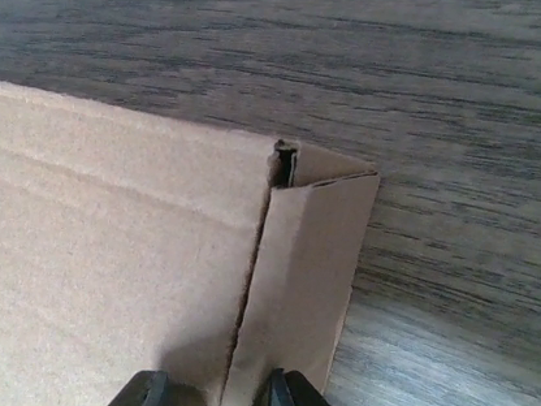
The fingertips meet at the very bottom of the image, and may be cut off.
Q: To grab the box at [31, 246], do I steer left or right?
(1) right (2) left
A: (2) left
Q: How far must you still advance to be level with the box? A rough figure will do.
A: 1 inch
